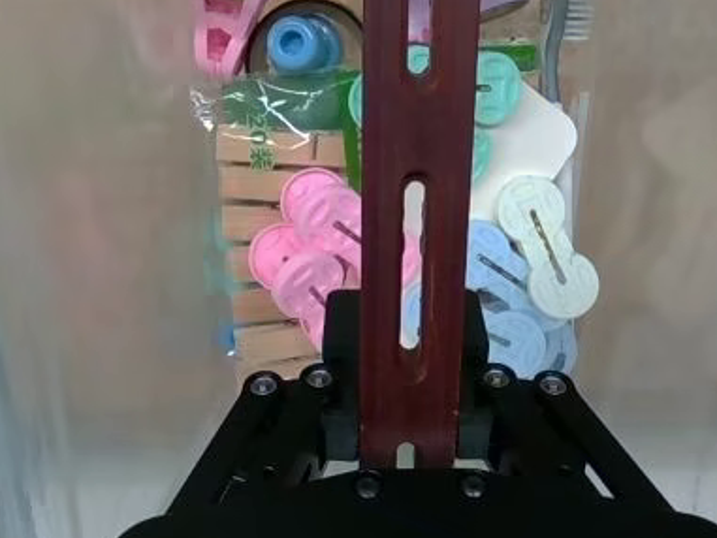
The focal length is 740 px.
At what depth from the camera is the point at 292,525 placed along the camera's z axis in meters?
0.118

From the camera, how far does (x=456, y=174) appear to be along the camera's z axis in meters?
0.130

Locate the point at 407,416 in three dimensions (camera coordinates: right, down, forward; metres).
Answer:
(0.010, 0.029, 0.146)

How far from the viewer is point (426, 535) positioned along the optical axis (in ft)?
0.381

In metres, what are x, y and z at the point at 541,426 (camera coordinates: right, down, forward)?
(0.036, 0.031, 0.147)

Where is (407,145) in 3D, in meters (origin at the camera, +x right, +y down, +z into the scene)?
(0.009, -0.022, 0.128)

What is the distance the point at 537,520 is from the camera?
0.118 meters

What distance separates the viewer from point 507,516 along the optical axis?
0.389ft

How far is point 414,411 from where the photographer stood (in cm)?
14.5

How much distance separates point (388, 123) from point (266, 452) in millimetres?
66

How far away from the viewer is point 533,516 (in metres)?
0.118

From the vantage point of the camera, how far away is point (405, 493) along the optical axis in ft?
0.402

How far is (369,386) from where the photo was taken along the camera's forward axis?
144 millimetres
